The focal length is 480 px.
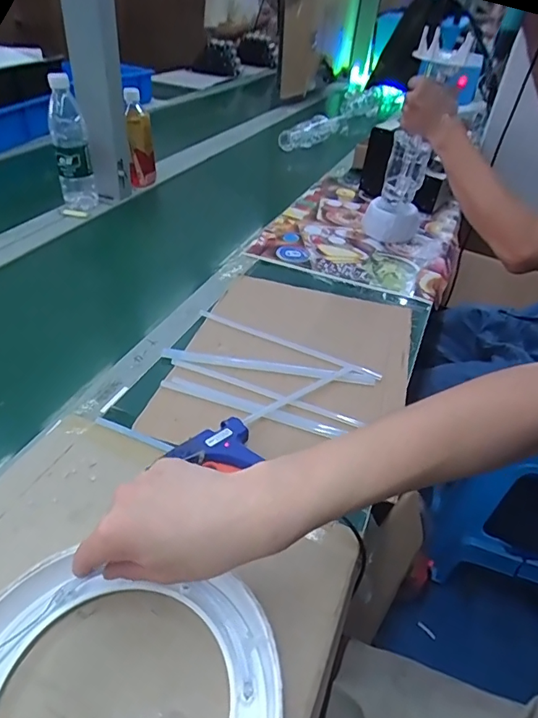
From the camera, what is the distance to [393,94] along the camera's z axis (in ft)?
7.489

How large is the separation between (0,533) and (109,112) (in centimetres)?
79.2

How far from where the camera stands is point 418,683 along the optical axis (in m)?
0.433

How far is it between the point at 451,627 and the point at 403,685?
34.50 inches

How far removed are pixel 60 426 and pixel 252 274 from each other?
1.352ft

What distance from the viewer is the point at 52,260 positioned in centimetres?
105.7

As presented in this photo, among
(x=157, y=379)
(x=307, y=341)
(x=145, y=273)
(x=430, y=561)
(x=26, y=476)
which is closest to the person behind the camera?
(x=26, y=476)

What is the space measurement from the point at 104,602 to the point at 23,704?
76mm

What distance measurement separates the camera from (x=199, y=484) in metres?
0.322

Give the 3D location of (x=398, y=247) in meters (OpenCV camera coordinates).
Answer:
(0.250, -0.214, 0.933)

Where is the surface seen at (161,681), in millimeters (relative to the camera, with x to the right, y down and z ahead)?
(-76, 228, 343)

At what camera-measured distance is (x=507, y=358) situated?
0.972 m

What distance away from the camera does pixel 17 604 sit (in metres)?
0.349

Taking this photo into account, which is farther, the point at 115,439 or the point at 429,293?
the point at 429,293

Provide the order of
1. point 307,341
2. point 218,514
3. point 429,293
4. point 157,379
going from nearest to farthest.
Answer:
point 218,514 → point 157,379 → point 307,341 → point 429,293

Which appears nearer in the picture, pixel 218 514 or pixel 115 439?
pixel 218 514

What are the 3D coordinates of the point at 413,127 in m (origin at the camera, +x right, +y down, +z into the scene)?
(0.237, -0.380, 0.794)

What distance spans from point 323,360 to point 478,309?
24.05 inches

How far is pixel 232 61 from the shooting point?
2258 mm

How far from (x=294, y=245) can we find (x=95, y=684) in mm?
736

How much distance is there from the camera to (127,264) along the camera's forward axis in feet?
3.988

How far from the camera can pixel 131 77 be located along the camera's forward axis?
5.518 feet

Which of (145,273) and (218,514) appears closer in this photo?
(218,514)
